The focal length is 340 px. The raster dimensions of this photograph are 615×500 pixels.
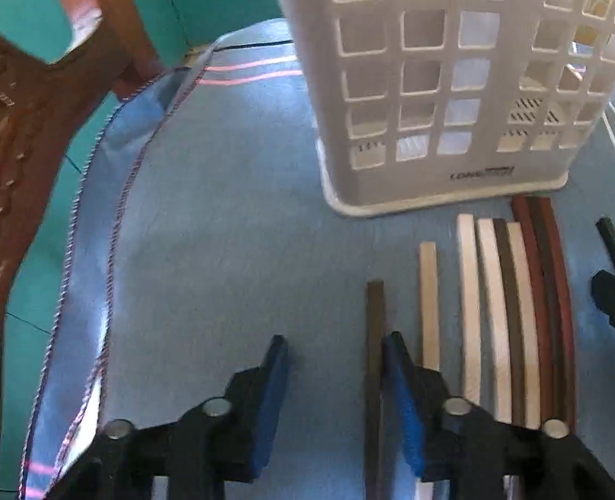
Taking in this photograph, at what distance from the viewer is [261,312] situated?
13.4cm

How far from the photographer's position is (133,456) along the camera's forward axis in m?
0.06

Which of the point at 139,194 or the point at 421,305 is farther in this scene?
the point at 139,194

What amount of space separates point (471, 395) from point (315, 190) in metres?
0.11

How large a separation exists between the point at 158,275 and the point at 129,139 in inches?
3.53

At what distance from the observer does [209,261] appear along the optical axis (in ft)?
0.48

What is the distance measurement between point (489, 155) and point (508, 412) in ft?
0.34

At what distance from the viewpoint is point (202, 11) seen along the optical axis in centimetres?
91.3

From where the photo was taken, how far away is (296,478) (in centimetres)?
10.5

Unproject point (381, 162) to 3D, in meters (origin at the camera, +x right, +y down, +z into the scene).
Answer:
(0.028, -0.034, 0.124)

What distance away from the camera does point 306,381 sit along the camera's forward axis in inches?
4.75

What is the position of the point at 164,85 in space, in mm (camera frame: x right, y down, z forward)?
(-97, -110, 191)

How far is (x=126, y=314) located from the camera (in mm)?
136

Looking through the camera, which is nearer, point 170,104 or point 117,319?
point 117,319

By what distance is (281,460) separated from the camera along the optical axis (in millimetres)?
108

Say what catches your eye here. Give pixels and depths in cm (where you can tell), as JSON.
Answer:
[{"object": "blue cloth", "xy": [212, 236], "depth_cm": 15.2}, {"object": "black chopstick", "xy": [614, 242], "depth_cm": 11.5}, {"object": "white lattice utensil basket", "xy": [448, 72]}, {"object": "dark brown chopstick", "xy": [374, 320], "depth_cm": 12.6}]

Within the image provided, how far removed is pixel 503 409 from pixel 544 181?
4.43 inches

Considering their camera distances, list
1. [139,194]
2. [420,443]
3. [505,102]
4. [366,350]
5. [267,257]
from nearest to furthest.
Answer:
1. [420,443]
2. [505,102]
3. [366,350]
4. [267,257]
5. [139,194]
